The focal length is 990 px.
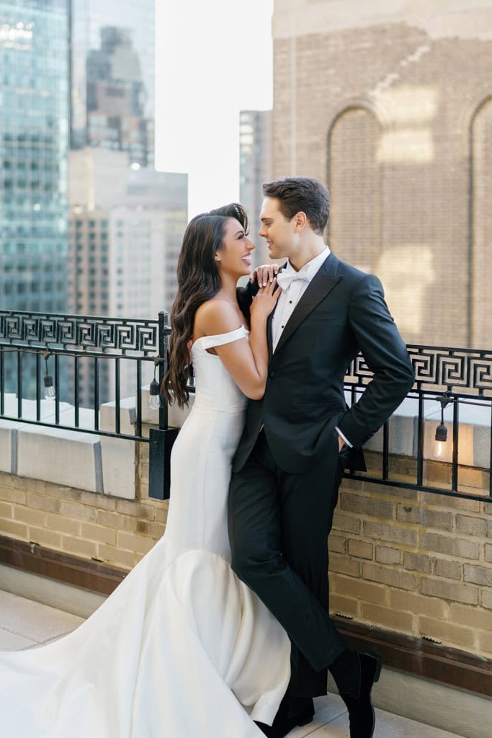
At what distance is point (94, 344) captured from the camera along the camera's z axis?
459 cm

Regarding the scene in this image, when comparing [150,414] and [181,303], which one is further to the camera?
[150,414]

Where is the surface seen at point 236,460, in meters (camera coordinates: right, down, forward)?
(-0.03, 0.32, 3.51)

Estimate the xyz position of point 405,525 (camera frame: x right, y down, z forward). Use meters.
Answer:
(0.58, 0.57, 3.63)

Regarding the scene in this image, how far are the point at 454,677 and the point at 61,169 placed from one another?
243 ft

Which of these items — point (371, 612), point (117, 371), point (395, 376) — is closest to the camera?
point (395, 376)

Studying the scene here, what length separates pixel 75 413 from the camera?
15.8 feet

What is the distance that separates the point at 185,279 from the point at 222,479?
718mm

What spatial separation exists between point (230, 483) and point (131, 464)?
1.06 metres

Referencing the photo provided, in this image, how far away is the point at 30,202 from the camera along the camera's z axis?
69321 mm

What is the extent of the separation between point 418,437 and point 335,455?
1.21ft

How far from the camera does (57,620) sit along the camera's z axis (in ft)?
15.0

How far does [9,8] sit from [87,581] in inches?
2860

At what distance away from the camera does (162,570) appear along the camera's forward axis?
3.50 metres

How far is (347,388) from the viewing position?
14.6 feet

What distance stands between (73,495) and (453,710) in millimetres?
2067

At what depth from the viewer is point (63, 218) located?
236 ft

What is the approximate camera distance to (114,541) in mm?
4585

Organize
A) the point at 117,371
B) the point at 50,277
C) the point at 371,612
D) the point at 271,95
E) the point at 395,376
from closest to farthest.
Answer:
the point at 395,376
the point at 371,612
the point at 117,371
the point at 271,95
the point at 50,277

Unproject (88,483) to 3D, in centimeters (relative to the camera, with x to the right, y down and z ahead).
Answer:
(-74, 54, 463)

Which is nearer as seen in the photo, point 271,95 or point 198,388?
point 198,388

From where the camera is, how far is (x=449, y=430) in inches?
138

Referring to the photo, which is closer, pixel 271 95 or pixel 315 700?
pixel 315 700
